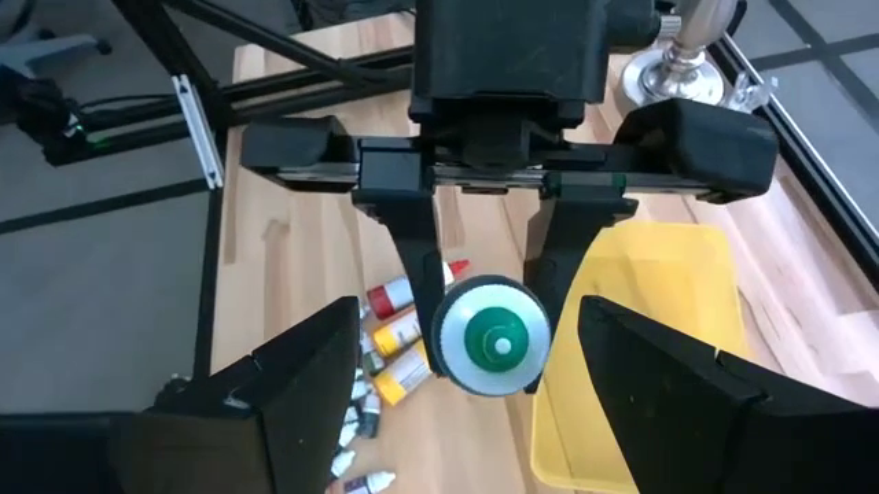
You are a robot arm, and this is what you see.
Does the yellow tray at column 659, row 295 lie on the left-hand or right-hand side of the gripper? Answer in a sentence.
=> Measured against the claw, the yellow tray at column 659, row 295 lies right.
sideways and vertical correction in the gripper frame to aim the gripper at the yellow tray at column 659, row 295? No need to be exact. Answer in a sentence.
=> The sideways and vertical offset from the gripper's axis to the yellow tray at column 659, row 295 is 233 mm to the right and 168 mm down.
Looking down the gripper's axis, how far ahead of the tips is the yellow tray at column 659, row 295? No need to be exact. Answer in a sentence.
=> Along where the gripper points, the separation between its tips and the yellow tray at column 659, row 295 is 339 mm.
